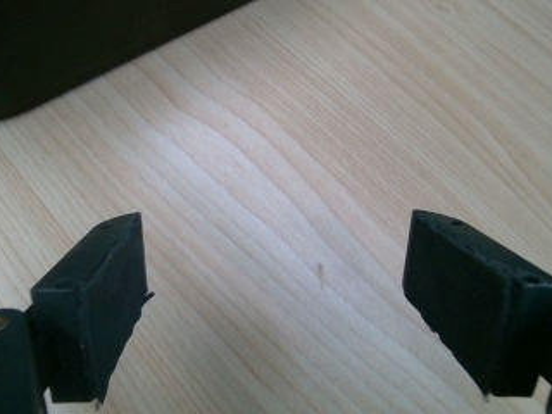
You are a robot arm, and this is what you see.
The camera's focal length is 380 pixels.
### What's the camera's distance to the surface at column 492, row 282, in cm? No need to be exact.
It's 7 centimeters away.

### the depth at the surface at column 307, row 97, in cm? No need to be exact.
19 centimeters, roughly.

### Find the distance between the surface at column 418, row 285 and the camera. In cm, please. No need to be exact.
The camera is 9 centimeters from the surface at column 418, row 285.

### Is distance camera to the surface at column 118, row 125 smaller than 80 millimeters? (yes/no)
no

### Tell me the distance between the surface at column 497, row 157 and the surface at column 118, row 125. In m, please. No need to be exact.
0.19 meters

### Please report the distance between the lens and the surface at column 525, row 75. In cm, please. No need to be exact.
That's 25 centimeters.

